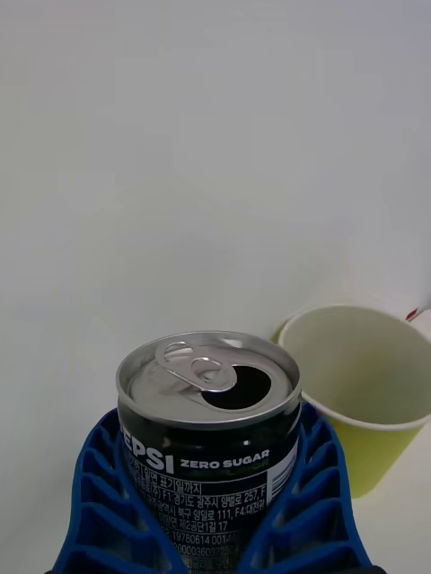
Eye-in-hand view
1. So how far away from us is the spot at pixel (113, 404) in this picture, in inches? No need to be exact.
15 inches
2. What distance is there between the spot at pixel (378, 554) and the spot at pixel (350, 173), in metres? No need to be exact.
0.51 metres
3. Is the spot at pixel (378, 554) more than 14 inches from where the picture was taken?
yes
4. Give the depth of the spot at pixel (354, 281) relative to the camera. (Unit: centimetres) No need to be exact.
58 centimetres
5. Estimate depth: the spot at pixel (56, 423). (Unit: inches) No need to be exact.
13 inches
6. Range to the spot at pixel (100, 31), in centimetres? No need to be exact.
23 centimetres
